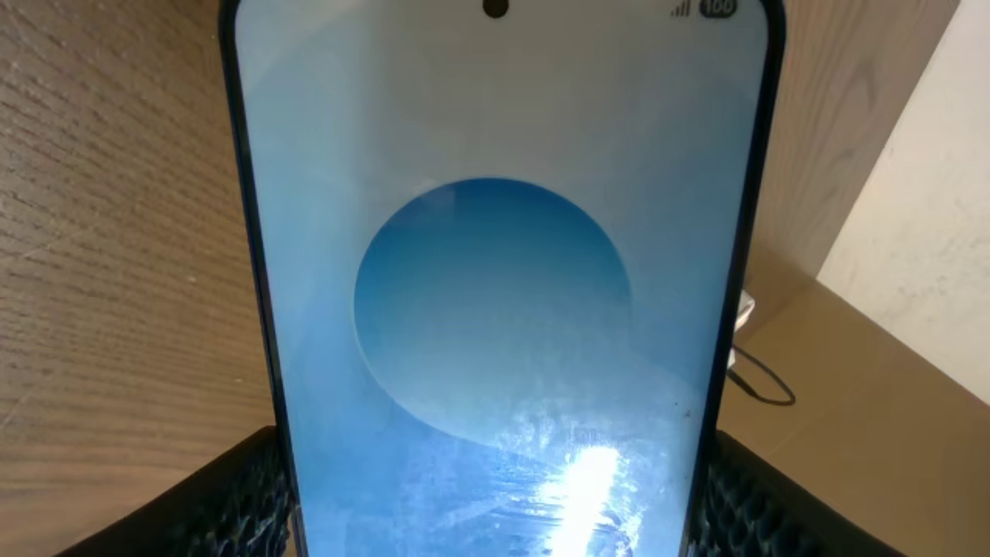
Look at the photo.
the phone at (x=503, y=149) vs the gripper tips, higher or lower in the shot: Higher.
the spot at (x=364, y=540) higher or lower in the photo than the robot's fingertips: Lower.
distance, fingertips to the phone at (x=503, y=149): 6 cm.
